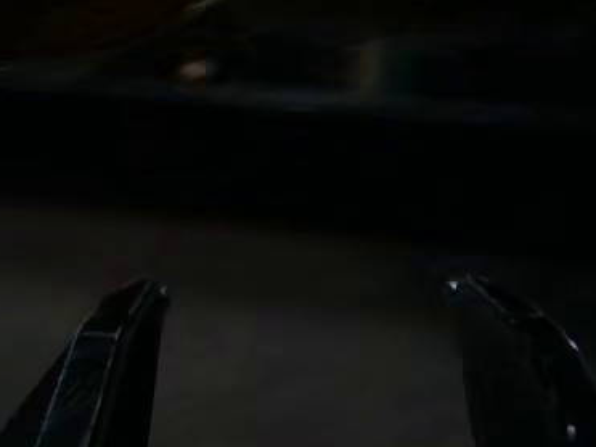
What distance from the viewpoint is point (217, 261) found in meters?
0.26

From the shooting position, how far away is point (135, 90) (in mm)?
203

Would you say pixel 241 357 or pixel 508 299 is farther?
pixel 241 357

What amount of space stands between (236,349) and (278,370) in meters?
0.02

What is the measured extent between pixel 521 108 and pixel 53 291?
0.21 m

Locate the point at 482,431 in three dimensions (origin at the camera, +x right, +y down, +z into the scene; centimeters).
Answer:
(2.7, 3.0, 9.8)

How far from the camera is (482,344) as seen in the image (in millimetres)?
100

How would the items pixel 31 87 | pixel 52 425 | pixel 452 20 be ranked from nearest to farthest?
pixel 52 425
pixel 31 87
pixel 452 20

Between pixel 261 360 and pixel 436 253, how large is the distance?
9.9 cm

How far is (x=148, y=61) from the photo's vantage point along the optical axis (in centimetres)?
21.6

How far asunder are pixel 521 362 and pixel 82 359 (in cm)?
5.6

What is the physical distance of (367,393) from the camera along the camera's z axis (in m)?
0.30

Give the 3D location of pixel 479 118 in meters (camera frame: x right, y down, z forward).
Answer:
(0.052, -0.031, 0.192)

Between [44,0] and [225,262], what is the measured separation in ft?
0.42

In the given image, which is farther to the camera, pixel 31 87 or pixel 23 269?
pixel 23 269

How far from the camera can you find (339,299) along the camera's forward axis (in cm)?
26.8

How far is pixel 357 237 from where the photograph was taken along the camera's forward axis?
0.25 m

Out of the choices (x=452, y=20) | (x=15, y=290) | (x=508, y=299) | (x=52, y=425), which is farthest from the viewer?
(x=15, y=290)

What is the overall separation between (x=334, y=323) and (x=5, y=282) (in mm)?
151

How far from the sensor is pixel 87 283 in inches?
11.16

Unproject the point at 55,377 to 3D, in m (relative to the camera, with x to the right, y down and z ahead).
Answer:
(-0.029, 0.018, 0.078)

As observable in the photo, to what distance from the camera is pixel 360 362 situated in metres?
0.29

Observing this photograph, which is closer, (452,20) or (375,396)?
(452,20)
